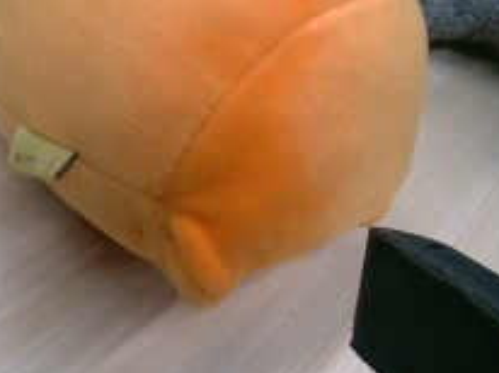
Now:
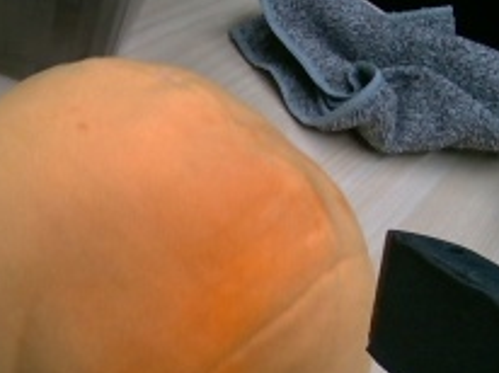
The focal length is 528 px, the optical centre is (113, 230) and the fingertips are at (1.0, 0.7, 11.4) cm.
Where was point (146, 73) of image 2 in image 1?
out of view
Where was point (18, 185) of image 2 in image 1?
out of view
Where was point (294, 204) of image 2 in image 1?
out of view
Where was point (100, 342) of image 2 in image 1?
[172, 8]
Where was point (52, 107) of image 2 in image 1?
out of view
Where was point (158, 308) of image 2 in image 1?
out of view
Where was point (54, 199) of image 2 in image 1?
out of view
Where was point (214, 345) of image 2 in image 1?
[291, 8]
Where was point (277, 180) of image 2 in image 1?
out of view
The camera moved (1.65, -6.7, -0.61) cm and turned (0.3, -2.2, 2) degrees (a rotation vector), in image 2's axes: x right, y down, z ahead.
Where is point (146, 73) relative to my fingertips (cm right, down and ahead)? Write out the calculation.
In image 1: out of view, so can't triangulate
Estimated depth ≈ 14.1 cm
Right of the camera = (x - centre x) × depth / focal length = (146 - 113) × 14.1 / 528 = 0.9 cm
Down from the camera = (y - centre y) × depth / focal length = (73 - 230) × 14.1 / 528 = -4.2 cm
Offset = (right, down, depth) - fingertips = (0.9, -4.2, 14.1) - (1.0, 0.7, 11.4) = (-0.1, -4.9, 2.7) cm
If I closed now, would that point be between the fingertips? no
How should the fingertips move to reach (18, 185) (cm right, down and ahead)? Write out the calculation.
In image 1: out of view, so can't triangulate
Estimated depth ≈ 12.8 cm
Right of the camera = (x - centre x) × depth / focal length = (18 - 113) × 12.8 / 528 = -2.3 cm
Down from the camera = (y - centre y) × depth / focal length = (185 - 230) × 12.8 / 528 = -1.1 cm
Offset = (right, down, depth) - fingertips = (-2.3, -1.1, 12.8) - (1.0, 0.7, 11.4) = (-3.3, -1.8, 1.4) cm
If I closed now, would that point be between the fingertips? no
